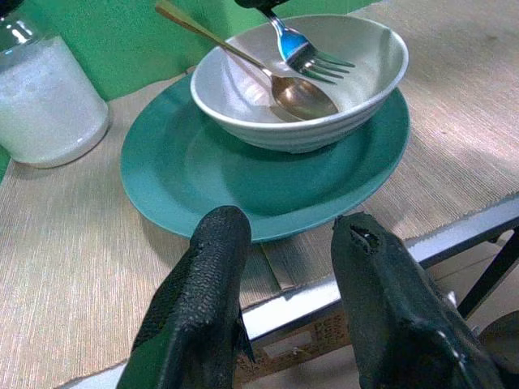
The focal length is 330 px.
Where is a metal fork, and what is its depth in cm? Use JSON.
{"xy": [300, 54], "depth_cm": 26.8}
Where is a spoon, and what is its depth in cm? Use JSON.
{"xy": [296, 95], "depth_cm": 26.2}
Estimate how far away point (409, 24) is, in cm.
37.3
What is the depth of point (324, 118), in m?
0.192
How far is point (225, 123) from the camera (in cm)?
21.0
